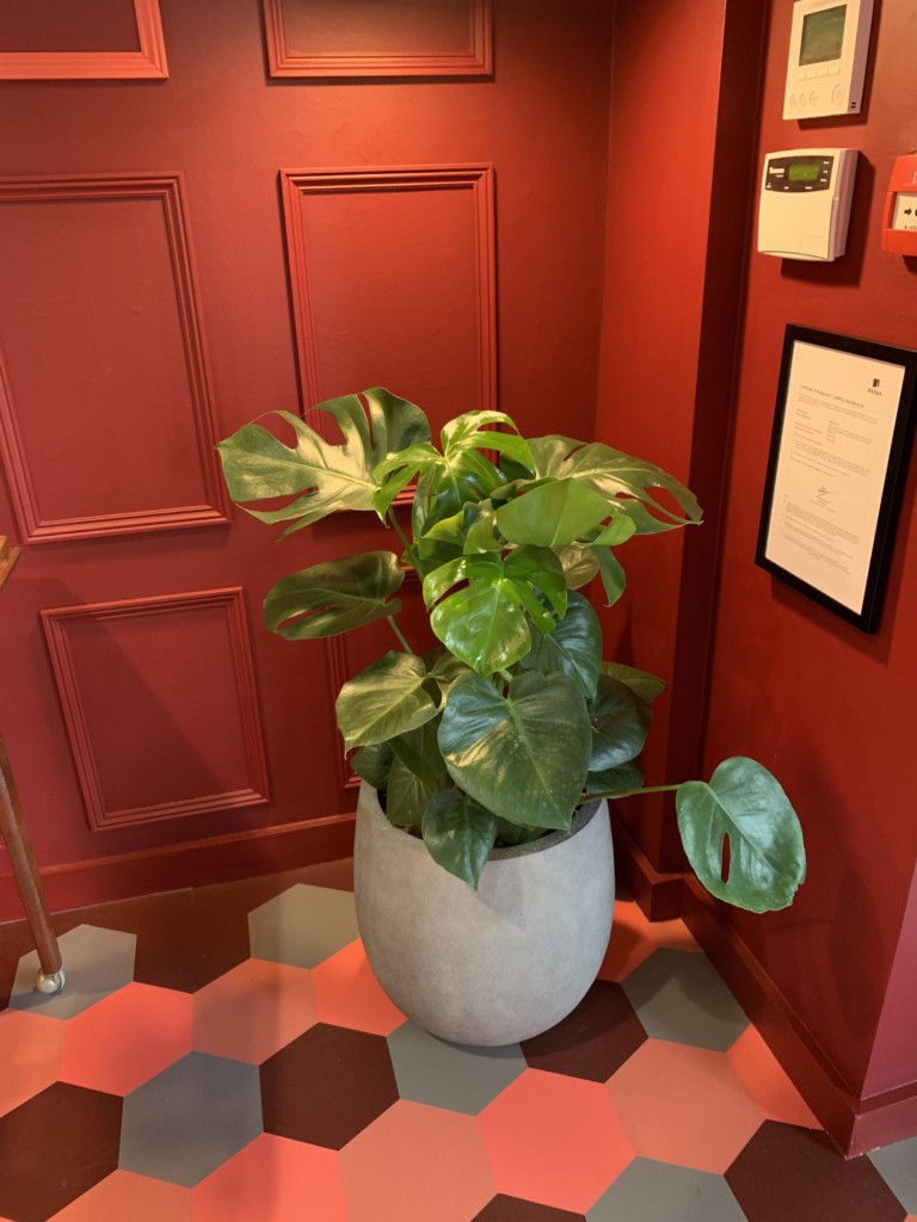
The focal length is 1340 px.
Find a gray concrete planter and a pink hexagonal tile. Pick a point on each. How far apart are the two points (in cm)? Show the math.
Gray concrete planter: pixel (488, 927), depth: about 197.7 cm
Pink hexagonal tile: pixel (554, 1140), depth: about 202.0 cm
Difference in the image plane: about 34.5 cm
Depth difference = 202.0 - 197.7 = 4.3 cm
Total distance = sqrt(difference in the image plane^2 + depth difference^2) = sqrt(34.5^2 + 4.3^2) = 34.8 cm
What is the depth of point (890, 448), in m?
1.719
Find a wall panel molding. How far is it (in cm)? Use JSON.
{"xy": [394, 191], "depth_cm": 216.7}
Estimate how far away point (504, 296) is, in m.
2.270
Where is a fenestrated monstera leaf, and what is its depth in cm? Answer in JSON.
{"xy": [319, 457], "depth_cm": 192.0}
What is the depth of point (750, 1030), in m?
2.192
